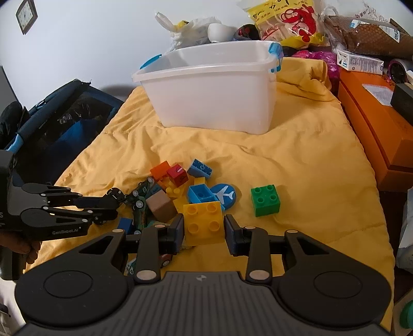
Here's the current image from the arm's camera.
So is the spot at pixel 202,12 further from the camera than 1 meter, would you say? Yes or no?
no
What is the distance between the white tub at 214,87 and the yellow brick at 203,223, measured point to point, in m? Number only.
0.24
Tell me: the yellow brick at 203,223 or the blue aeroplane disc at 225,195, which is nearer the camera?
yellow brick
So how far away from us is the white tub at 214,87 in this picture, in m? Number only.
0.29
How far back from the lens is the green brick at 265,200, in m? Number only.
0.22
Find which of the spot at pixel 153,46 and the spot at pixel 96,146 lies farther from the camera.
spot at pixel 153,46
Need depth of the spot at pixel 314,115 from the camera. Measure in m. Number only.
0.33
